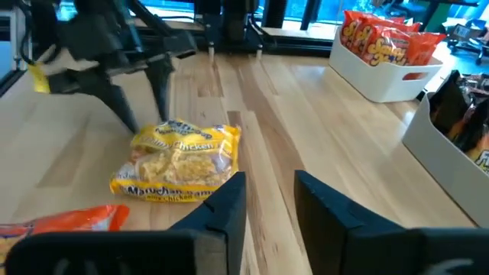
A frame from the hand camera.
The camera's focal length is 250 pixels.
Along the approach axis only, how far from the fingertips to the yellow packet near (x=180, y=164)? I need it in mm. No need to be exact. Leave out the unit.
124
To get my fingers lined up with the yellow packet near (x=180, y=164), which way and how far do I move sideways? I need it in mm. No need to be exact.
left: 78
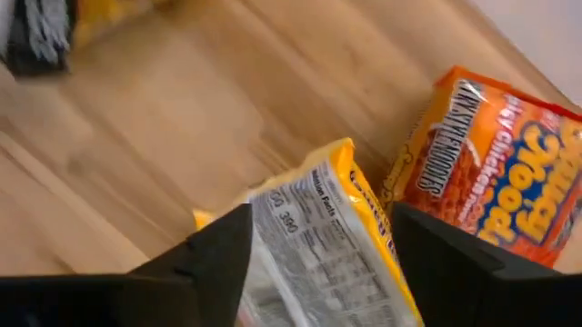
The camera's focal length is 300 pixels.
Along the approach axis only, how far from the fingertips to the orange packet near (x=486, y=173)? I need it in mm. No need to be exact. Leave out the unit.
54
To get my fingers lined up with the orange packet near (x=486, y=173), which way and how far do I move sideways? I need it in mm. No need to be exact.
right: 95
